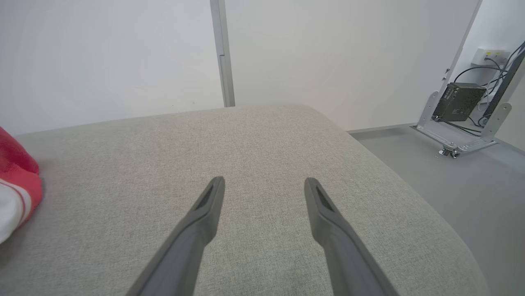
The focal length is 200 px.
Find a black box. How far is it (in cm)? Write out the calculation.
Position in the image: (462, 95)
Endpoints: (449, 121), (469, 83)
Span in the image = sqrt((469 - 449)^2 + (121 - 83)^2) = 43 px
Real span: about 22.1 cm
Depth = focal length * real span / span in the image = 200 * 22.1 / 43 = 102.8 cm
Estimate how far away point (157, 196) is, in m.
0.242
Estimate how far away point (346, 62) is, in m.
0.742
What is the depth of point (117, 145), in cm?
32.8
